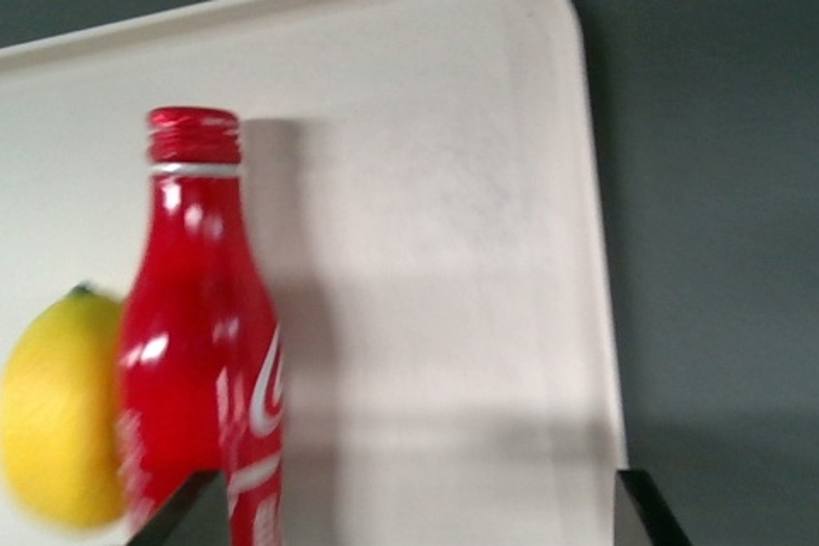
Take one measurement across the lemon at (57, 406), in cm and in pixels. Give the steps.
Physical size ≈ 7.9 cm
Edges: (57, 301), (59, 526)
Size in the image = √((59 − 57)² + (526 − 301)²) = 225 px
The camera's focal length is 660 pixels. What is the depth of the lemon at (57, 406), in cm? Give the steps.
Depth = focal length × physical size / size in the image = 660 × 7.9 / 225 = 23.2 cm
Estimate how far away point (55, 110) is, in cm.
26.2
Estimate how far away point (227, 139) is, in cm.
21.6
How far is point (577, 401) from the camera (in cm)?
22.9
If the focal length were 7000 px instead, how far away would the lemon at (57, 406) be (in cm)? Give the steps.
Depth = focal length × physical size / size in the image = 7000 × 7.9 / 225 = 245.8 cm
